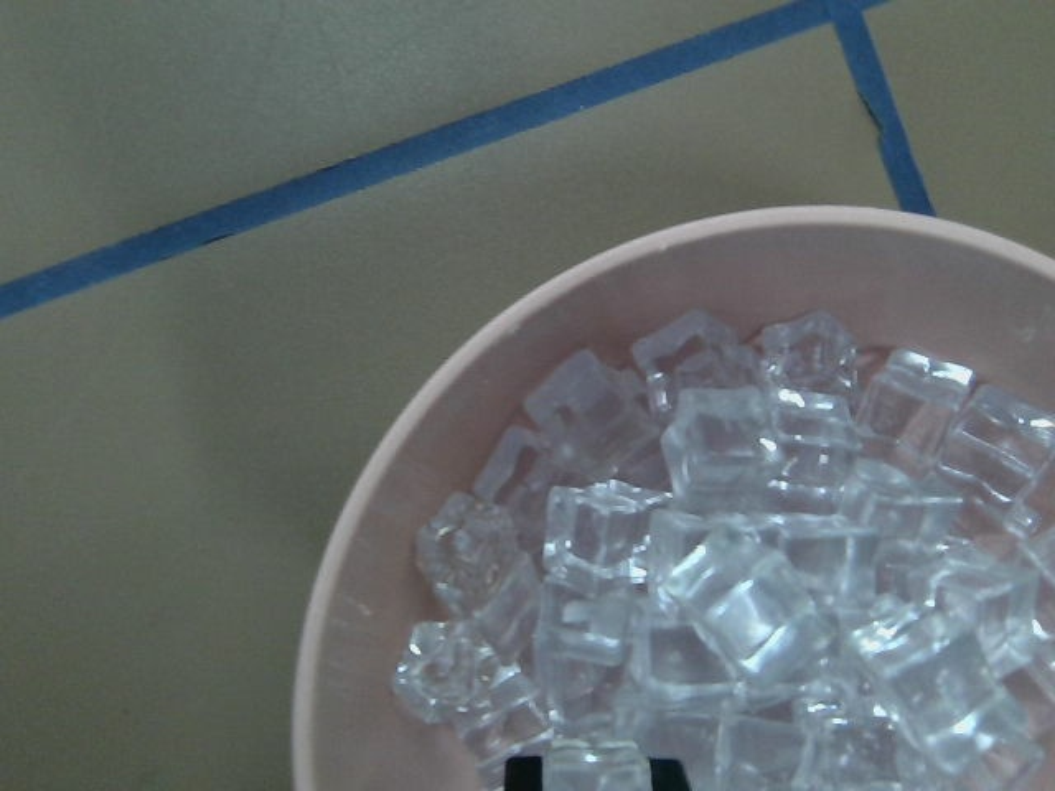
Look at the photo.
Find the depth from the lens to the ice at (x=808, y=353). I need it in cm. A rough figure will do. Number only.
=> 19
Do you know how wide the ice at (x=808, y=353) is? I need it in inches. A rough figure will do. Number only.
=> 1
